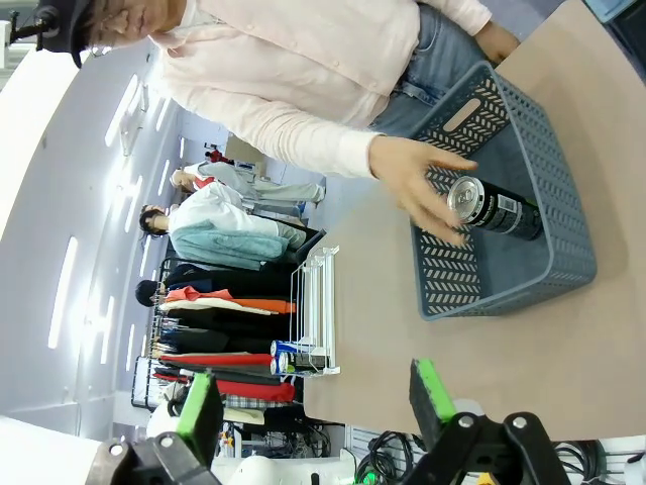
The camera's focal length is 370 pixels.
Prompt: Estimate the camera's range to the black can near x=494, y=209. In inches, please. Round it. Write numbers in words.
Response: Seventeen inches.

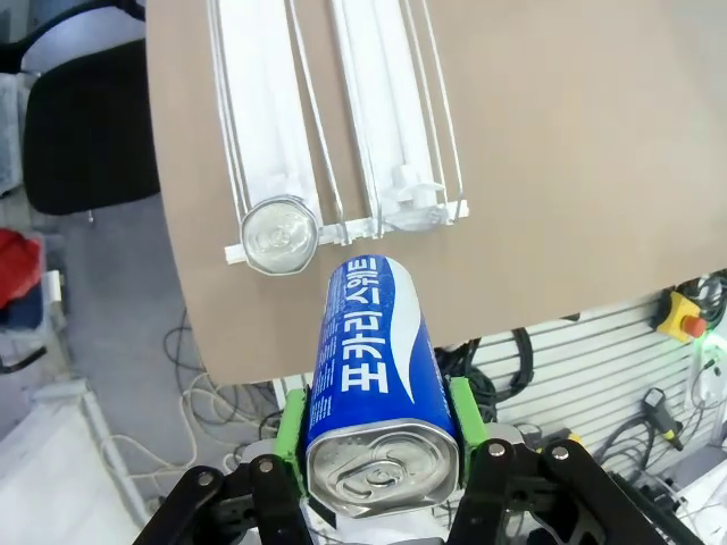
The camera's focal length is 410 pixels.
Prompt: Estimate the camera's range to the black chair near x=85, y=126. In inches, please. Round it. Write numbers in words.
Response: Thirty-one inches.

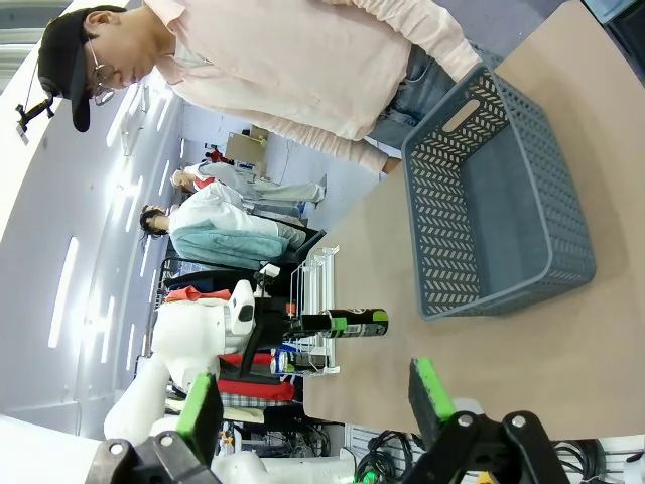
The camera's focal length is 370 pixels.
Prompt: Estimate the camera's range to the basket near x=504, y=253. In inches, please. Round it. Write numbers in words.
Response: Twenty inches.

